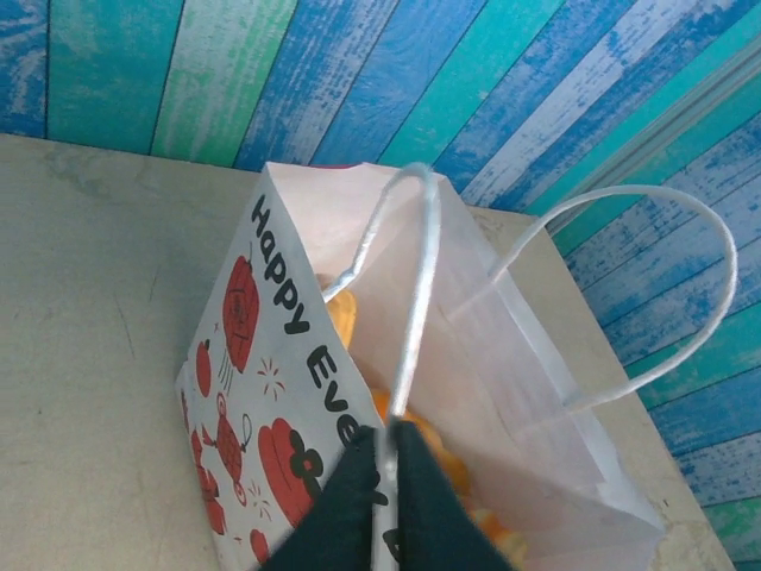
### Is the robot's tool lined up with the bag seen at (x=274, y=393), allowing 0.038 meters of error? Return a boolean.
false

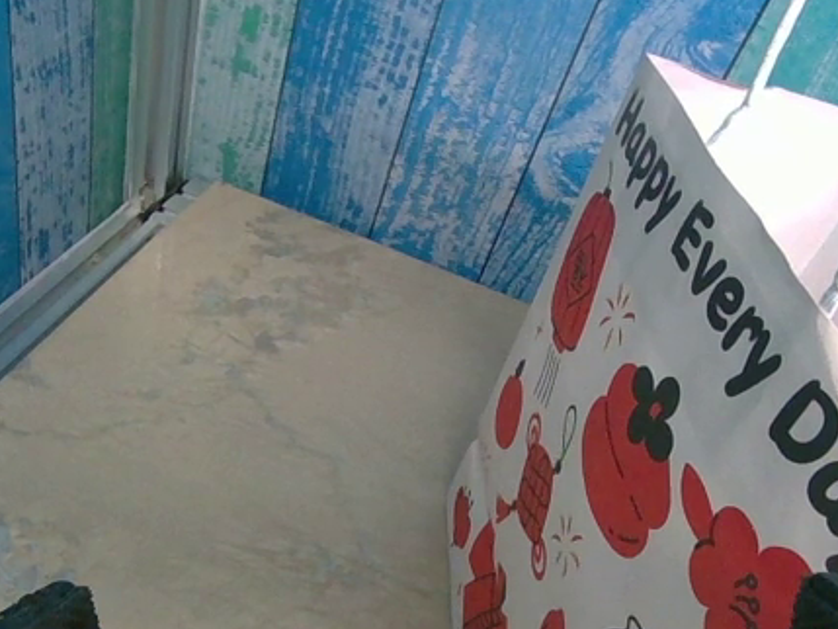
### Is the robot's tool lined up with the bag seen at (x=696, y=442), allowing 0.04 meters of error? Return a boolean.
false

